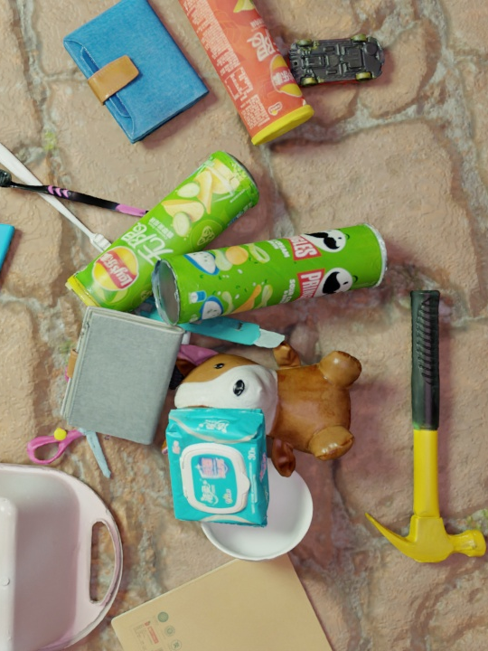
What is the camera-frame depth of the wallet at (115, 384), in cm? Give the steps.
Edge pixels: (136, 314), (106, 435)
Real size parallel to the image plane ≈ 12.7 cm
Apparent size = √((136 - 106)² + (435 - 314)²) = 125 px
Focal length ≈ 830 px
Distance = focal length × real size / apparent size = 830 × 12.7 / 125 = 84.3 cm
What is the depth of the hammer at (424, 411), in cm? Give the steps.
Edge pixels: (412, 290), (462, 553)
Real size parallel to the image plane ≈ 29.5 cm
Apparent size = √((462 - 412)² + (553 - 290)²) = 268 px
Distance = focal length × real size / apparent size = 830 × 29.5 / 268 = 91.4 cm
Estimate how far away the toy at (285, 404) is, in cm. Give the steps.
Edge pixels: (174, 406), (351, 406)
Real size parallel to the image plane ≈ 18.3 cm
Apparent size = 351 - 174 = 177 px
Distance = focal length × real size / apparent size = 830 × 18.3 / 177 = 85.8 cm
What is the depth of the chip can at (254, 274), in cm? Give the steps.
Edge pixels: (153, 295), (386, 249)
Real size parallel to the image plane ≈ 24.3 cm
Apparent size = √((386 - 153)² + (295 - 249)²) = 237 px
Distance = focal length × real size / apparent size = 830 × 24.3 / 237 = 85.1 cm
